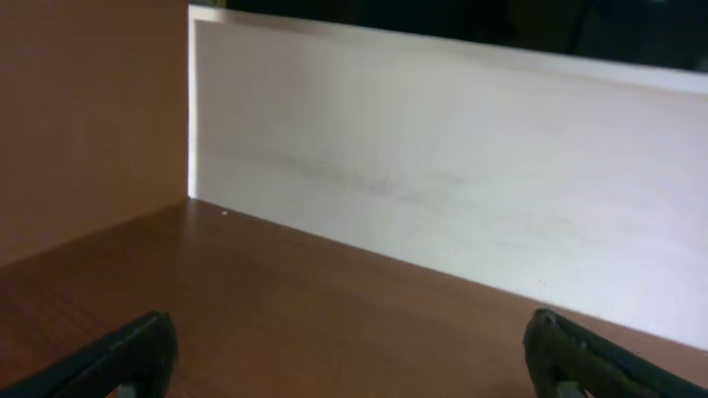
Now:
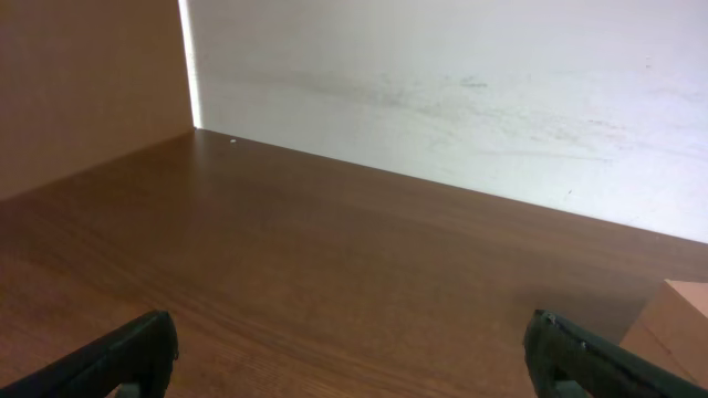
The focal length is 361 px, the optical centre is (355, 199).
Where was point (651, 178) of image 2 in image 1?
[615, 274]
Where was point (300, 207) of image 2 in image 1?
[286, 288]
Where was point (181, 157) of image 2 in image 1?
[173, 228]
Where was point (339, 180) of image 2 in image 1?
[324, 260]
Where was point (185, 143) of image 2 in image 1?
[178, 212]
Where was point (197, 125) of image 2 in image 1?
[191, 195]
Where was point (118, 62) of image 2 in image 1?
[125, 138]
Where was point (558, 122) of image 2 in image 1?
[529, 218]
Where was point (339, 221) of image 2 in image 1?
[322, 305]
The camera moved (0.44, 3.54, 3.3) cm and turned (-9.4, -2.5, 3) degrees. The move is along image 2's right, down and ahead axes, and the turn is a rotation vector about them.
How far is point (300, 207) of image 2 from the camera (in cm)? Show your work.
Same point in image 1: (286, 288)
Lens distortion: small
Without the rotation = (286, 288) rotated by (9.4, 2.5, -3) degrees = (307, 230)
Parallax in y = 230 − 207 = 23 px
Pixels from centre = 230 − 199 = 31 px
Depth = (focal length × move down − pixels from centre × move ahead) ÷ parallax = (361 × 3.54 − 31 × 3.3) ÷ 23 = (1277.94 − 102.3) ÷ 23 = 1175.64 ÷ 23 = 51.1 cm
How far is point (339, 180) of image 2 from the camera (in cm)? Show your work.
Same point in image 1: (324, 260)
Lens distortion: small
Without the rotation = (324, 260) rotated by (9.4, 2.5, -3) degrees = (342, 201)
Parallax in y = 201 − 180 = 21 px
Pixels from centre = 201 − 199 = 2 px
Depth = (focal length × move down − pixels from centre × move ahead) ÷ parallax = (361 × 3.54 − 2 × 3.3) ÷ 21 = (1277.94 − 6.6) ÷ 21 = 1271.34 ÷ 21 = 60.5 cm
